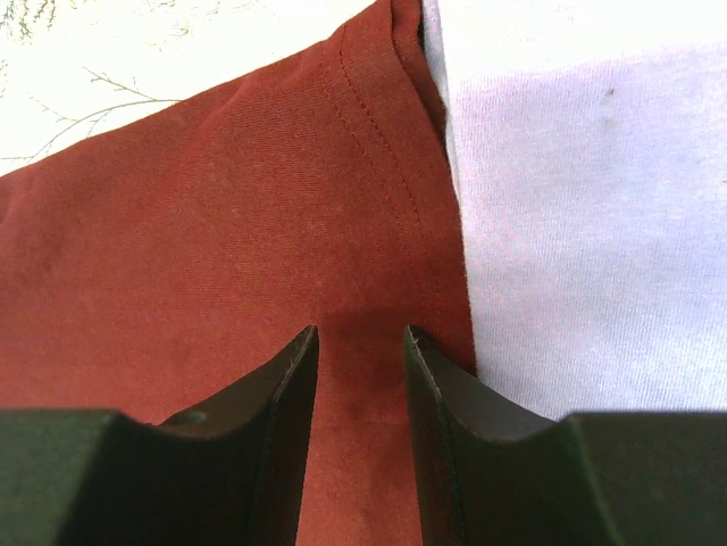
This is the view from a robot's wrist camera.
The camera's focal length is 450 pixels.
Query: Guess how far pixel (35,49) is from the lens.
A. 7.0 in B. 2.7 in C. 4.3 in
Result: A
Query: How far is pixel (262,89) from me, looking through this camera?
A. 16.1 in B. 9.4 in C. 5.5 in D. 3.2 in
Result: C
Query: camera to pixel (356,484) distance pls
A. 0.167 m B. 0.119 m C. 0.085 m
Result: A
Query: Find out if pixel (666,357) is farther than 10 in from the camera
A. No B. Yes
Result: A
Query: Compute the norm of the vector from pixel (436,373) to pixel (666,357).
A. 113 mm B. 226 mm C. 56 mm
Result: C
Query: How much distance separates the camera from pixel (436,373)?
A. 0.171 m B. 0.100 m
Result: B
